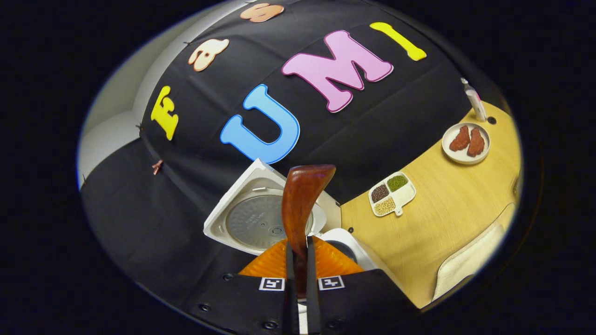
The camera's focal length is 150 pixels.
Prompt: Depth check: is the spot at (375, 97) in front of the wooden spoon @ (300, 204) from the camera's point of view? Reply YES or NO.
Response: NO.

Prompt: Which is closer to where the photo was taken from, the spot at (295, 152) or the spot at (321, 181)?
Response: The spot at (321, 181).

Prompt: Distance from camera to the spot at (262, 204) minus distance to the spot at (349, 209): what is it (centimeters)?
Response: -30.3 centimetres.

